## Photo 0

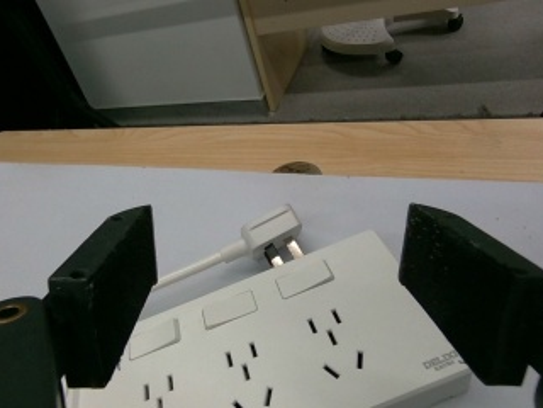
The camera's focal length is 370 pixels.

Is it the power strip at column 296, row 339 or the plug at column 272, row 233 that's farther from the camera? plug
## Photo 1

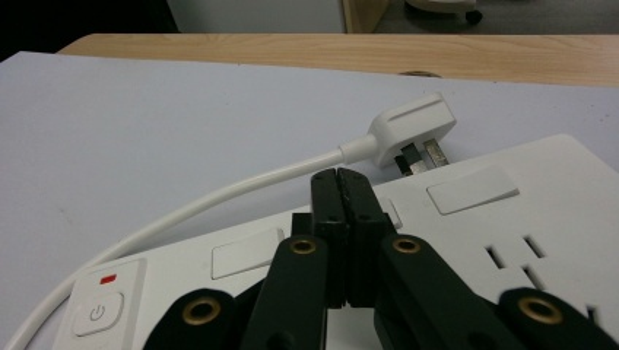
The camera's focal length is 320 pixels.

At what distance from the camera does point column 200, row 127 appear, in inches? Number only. 9.1
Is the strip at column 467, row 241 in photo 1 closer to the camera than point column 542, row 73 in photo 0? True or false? true
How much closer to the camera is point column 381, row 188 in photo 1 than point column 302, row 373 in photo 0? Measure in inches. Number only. 1.6
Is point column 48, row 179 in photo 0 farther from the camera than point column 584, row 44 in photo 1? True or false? true
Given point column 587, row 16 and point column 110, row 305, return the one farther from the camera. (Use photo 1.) point column 587, row 16
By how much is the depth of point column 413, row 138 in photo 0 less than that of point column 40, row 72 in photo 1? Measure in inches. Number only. 2.3
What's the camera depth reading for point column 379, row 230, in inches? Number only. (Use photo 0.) 9.6
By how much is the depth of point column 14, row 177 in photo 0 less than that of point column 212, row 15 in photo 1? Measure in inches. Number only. 41.3
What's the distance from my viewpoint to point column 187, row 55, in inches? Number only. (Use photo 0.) 56.0
